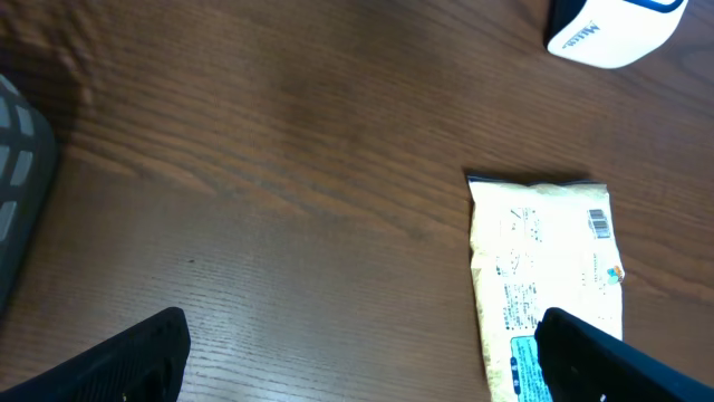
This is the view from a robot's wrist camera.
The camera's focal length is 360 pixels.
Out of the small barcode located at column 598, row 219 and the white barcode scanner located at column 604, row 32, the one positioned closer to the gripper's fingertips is the small barcode.
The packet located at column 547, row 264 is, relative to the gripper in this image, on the right.
